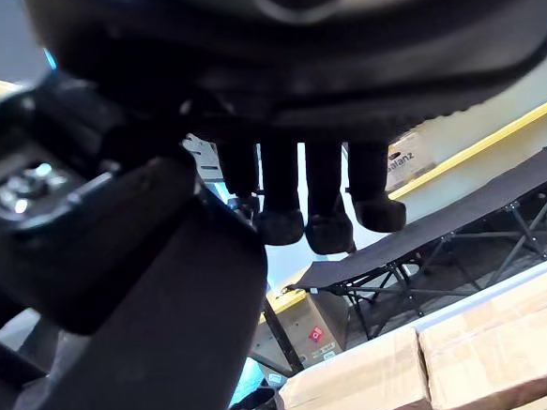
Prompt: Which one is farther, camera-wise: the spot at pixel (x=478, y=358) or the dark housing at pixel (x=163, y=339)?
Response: The spot at pixel (x=478, y=358)

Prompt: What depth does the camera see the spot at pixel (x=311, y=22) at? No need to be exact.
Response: Approximately 4 cm

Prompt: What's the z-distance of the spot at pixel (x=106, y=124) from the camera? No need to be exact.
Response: Approximately 6 cm

